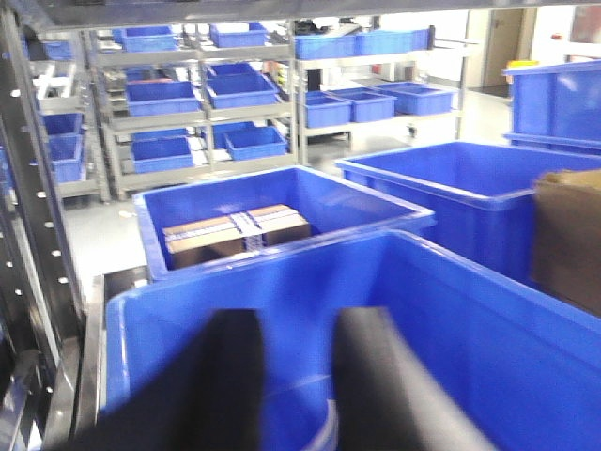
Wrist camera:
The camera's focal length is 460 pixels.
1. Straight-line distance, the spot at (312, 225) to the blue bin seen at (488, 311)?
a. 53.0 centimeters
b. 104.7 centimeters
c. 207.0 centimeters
a
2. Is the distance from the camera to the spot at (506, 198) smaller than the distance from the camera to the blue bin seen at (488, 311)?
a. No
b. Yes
a
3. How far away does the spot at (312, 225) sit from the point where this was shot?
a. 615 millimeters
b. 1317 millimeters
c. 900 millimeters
c
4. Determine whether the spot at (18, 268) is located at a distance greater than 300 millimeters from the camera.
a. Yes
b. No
a
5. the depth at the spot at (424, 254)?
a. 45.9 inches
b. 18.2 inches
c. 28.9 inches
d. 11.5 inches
b
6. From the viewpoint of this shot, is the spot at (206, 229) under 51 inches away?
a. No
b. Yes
b
